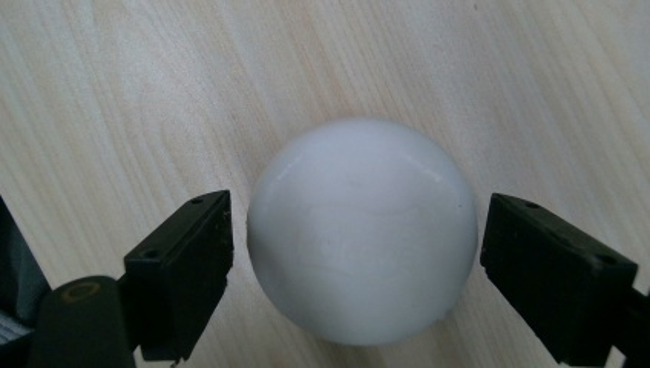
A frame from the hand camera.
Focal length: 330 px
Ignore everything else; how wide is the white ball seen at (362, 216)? 6.2 centimeters.
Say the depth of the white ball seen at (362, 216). 8.9 centimeters.
